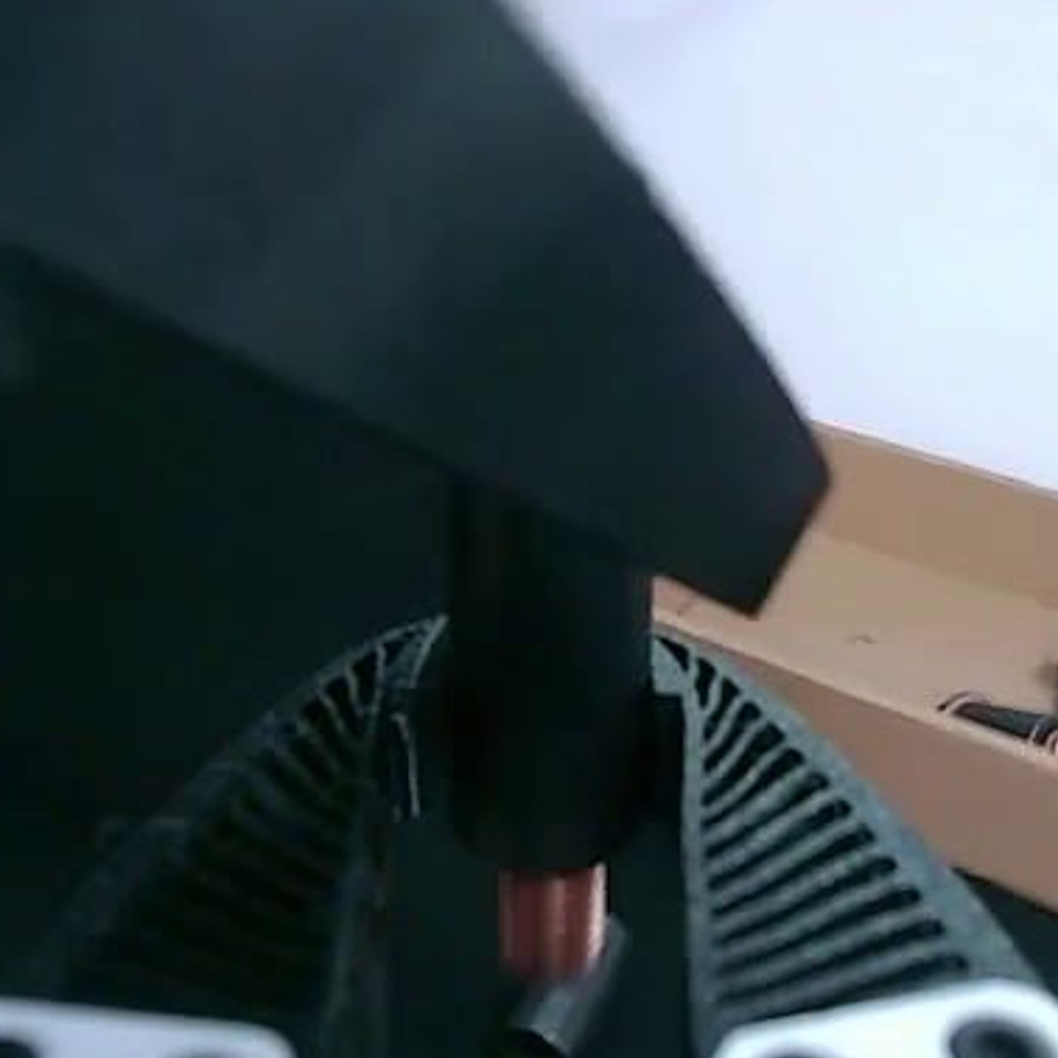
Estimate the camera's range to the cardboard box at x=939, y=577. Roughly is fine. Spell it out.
forty-four centimetres

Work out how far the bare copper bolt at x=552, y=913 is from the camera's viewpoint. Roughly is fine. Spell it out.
twelve centimetres

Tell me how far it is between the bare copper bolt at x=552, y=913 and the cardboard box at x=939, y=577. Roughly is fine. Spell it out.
thirty-four centimetres

